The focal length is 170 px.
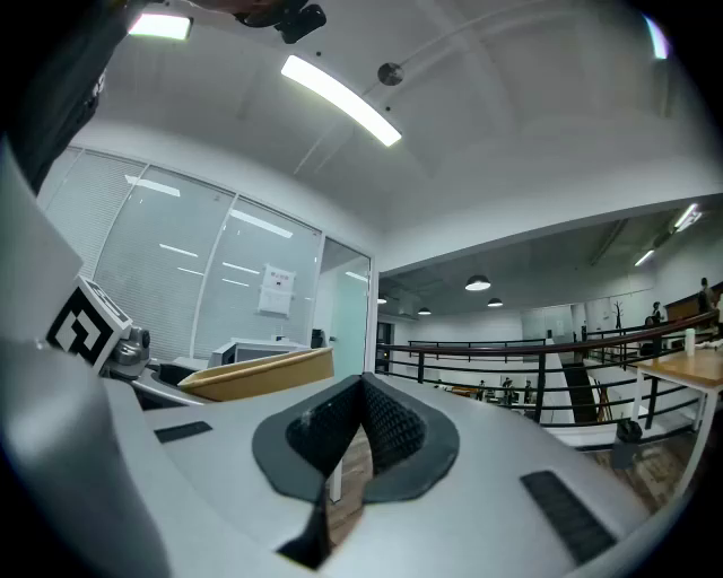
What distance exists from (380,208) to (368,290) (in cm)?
163.5

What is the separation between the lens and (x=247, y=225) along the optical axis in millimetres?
1498

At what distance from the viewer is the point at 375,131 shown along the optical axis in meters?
1.245

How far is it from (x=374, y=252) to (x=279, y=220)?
1522 mm

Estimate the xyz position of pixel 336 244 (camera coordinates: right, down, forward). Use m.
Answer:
(-0.366, -0.640, 2.321)

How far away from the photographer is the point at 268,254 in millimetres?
1623

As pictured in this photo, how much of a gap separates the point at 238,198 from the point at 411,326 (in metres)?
7.134

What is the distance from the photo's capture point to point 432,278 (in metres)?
5.579

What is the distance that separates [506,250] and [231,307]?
215.45 inches

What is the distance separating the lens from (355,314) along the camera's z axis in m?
2.497

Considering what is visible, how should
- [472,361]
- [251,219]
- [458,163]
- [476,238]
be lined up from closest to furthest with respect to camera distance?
[251,219]
[476,238]
[458,163]
[472,361]

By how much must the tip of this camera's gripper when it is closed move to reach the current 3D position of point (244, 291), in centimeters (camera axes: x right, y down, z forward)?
(-109.6, -3.9, 131.4)

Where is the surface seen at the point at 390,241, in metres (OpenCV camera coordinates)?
(0.465, -0.822, 2.767)

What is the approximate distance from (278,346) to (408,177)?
9.664 ft

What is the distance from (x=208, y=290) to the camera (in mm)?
1198

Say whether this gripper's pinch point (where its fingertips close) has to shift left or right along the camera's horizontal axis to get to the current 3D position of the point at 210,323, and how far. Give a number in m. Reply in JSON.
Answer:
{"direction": "left", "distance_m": 1.303}

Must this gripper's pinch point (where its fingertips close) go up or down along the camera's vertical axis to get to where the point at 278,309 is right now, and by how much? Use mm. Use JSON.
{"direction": "down", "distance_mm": 145}

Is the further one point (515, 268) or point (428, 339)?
point (428, 339)

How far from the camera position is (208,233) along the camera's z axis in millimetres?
1227

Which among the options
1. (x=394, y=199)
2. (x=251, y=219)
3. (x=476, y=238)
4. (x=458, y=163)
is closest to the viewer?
(x=251, y=219)

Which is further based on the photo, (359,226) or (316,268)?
(359,226)

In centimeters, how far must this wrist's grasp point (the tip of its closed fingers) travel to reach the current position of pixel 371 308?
241.3

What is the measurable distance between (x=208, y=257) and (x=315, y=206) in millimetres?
1433

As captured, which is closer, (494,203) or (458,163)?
(494,203)

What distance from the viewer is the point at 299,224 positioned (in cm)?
191.4

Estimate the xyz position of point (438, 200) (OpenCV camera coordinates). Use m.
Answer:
(1.119, -1.319, 2.217)

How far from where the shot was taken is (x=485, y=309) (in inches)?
209.14
